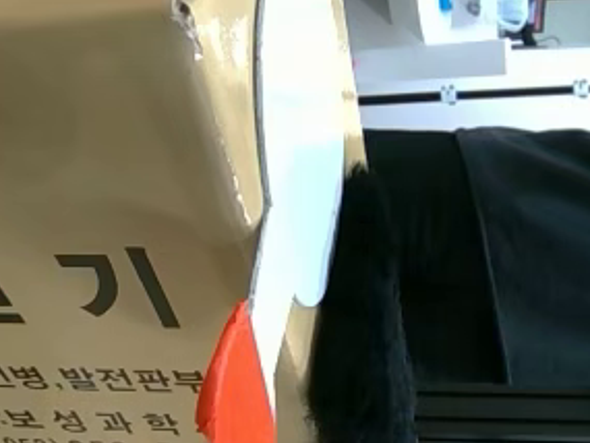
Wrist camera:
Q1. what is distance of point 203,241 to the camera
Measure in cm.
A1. 12.0cm from the camera.

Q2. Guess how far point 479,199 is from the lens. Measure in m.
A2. Somewhere near 0.976m.

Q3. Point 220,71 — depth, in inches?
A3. Approximately 4.1in.

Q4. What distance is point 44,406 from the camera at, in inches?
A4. Roughly 6.5in from the viewpoint.

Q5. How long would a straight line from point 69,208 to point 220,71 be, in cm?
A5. I get 3.2cm.

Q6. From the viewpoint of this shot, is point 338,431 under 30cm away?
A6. yep

